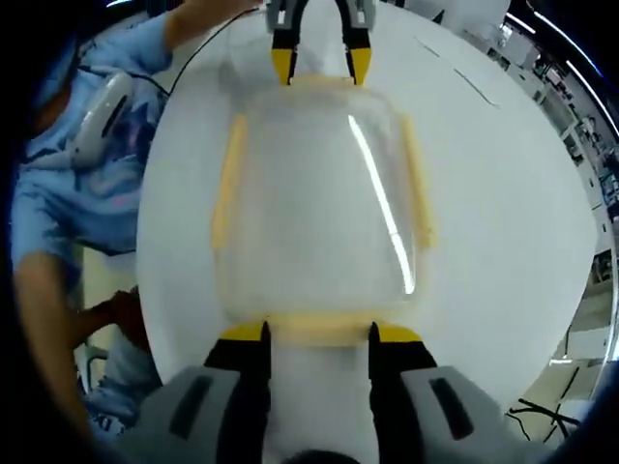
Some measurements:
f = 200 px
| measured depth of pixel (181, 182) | 6.1 inches |
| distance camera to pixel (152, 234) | 5.6 inches |
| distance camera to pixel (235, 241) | 5.5 inches |
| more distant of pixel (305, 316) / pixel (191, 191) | pixel (191, 191) |
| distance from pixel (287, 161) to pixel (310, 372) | 6.3 inches |
